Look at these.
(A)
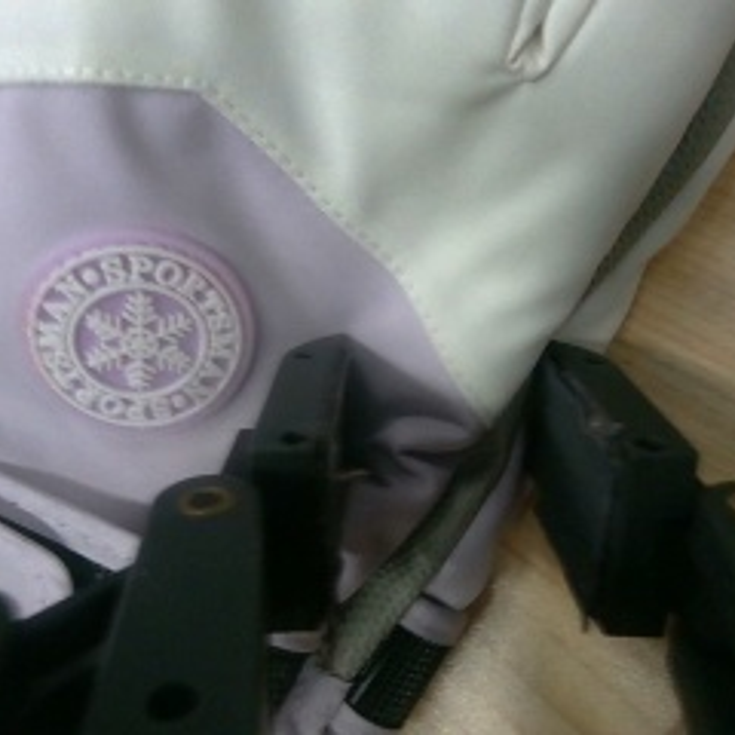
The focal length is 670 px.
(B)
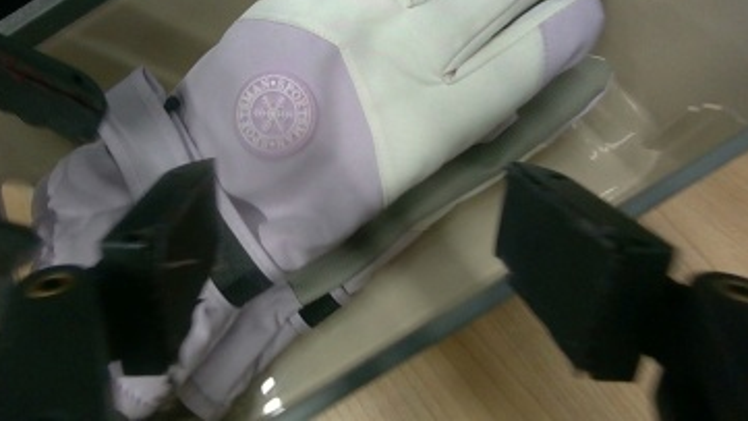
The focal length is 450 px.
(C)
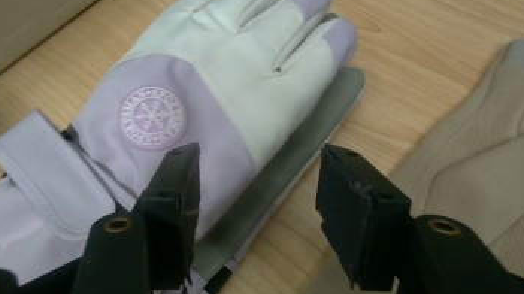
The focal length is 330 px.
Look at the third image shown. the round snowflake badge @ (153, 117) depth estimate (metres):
0.141
